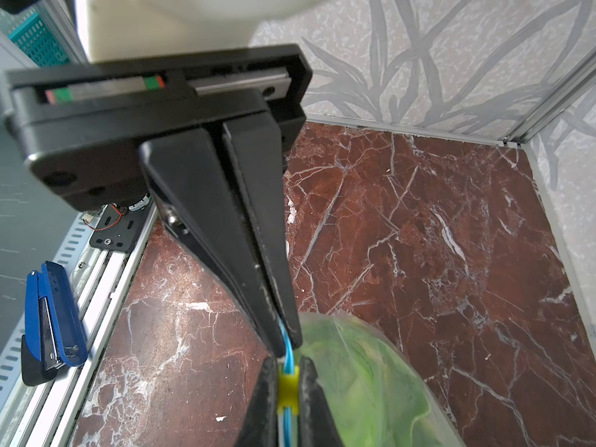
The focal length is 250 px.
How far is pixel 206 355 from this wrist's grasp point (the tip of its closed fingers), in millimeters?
308

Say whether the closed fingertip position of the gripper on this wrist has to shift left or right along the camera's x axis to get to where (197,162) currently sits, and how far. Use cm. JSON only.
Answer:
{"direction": "left", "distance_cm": 2.7}

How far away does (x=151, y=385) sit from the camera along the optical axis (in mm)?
327

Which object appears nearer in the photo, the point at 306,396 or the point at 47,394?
the point at 306,396

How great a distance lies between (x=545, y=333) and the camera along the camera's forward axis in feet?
1.305

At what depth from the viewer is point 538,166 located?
21.95 inches

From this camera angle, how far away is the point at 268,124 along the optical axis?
0.088 m

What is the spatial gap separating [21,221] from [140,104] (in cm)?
54.4

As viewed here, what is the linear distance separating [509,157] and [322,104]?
408 mm

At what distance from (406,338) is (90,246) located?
0.512 meters

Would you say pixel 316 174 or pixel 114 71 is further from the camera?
pixel 316 174

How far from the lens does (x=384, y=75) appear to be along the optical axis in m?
0.539

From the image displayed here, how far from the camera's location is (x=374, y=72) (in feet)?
1.755

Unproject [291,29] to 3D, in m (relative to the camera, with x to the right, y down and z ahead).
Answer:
(-0.015, -0.346, 0.482)

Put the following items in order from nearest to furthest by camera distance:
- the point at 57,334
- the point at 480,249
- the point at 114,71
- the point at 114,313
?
the point at 114,71, the point at 57,334, the point at 114,313, the point at 480,249

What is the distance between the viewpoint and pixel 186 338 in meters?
0.354

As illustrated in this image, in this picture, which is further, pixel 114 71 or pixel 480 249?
pixel 480 249

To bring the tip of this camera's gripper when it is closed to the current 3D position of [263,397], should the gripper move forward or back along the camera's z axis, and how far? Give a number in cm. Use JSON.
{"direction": "back", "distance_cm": 2.3}

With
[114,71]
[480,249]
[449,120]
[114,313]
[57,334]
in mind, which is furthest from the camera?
[449,120]

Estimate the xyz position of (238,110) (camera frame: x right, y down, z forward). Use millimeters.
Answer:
(-20, -35, 83)

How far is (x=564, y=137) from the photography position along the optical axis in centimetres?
51.4

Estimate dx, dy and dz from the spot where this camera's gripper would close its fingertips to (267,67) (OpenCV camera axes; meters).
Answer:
(-0.008, -0.110, 0.007)

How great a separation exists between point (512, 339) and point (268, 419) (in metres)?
0.475

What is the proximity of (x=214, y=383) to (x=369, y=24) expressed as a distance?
0.606 metres

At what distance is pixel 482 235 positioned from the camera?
460 mm

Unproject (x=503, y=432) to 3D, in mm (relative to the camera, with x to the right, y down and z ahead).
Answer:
(266, 255, 340)

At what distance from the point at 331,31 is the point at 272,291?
0.536m
